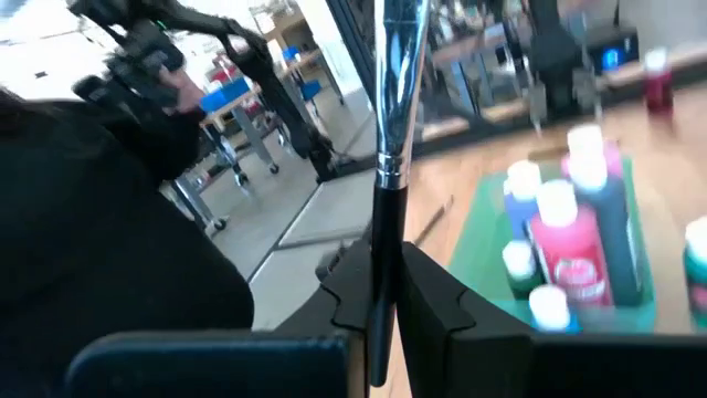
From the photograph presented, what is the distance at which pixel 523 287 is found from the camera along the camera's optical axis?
0.35 metres

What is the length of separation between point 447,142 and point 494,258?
0.46 metres

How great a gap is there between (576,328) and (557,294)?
3.2 cm

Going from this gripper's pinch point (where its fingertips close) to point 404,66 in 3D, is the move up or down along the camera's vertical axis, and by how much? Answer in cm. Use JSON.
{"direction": "up", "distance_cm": 4.6}

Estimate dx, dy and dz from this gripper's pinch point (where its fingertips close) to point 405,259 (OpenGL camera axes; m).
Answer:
(0.003, 0.002, 0.017)

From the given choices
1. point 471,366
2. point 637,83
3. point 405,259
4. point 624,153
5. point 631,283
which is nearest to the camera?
point 471,366

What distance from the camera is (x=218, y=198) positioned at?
14.603 ft

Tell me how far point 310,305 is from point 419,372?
3.1 centimetres

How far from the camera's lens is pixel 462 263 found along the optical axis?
0.43 m

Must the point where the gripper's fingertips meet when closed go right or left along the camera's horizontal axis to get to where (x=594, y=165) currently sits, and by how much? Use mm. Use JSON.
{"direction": "right", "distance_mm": 197}

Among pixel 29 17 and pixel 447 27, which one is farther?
pixel 29 17

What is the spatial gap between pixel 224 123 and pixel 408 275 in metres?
4.91

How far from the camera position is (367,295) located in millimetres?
72

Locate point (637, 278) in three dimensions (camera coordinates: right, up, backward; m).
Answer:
(0.265, -0.075, -0.329)

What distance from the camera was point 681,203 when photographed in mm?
429

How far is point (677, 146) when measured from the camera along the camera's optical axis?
51.4 centimetres

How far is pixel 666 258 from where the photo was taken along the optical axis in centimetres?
37.8

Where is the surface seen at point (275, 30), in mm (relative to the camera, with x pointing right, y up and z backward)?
(-1153, 2513, -5418)

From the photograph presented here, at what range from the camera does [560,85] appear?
27.85 inches

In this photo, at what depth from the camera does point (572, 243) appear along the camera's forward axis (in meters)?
0.29

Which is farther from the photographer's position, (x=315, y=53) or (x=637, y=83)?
(x=315, y=53)

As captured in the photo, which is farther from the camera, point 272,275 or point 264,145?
point 264,145

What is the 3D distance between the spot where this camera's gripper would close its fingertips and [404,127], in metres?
0.04

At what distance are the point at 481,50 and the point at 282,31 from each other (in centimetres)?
439.2

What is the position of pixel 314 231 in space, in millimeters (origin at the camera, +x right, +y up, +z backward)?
(-289, -269, -2771)

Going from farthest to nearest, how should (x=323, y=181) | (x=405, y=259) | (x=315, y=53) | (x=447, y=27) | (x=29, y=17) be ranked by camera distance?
(x=315, y=53) → (x=29, y=17) → (x=447, y=27) → (x=323, y=181) → (x=405, y=259)
